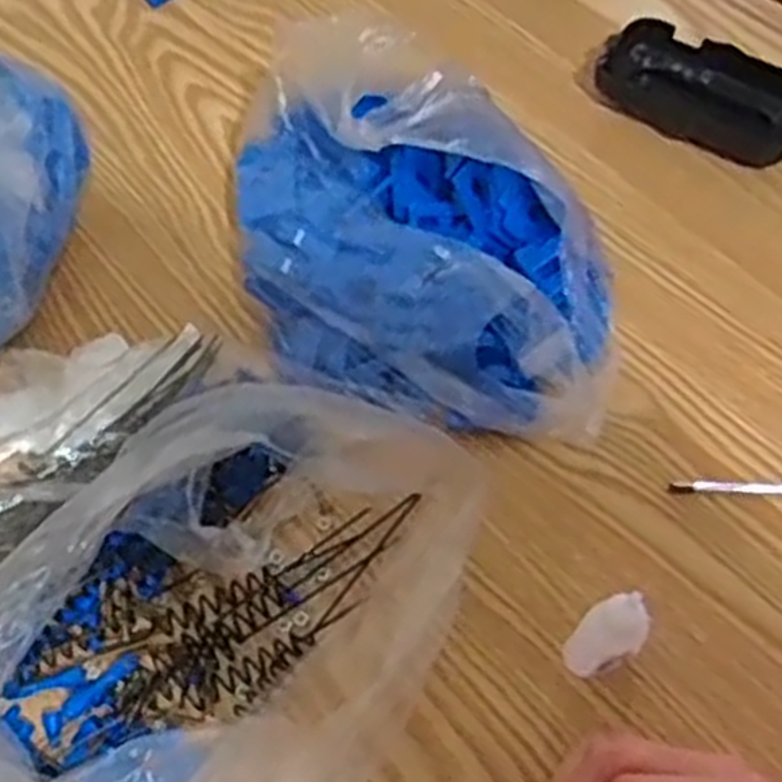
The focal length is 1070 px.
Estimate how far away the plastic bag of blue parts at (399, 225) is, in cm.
51.1
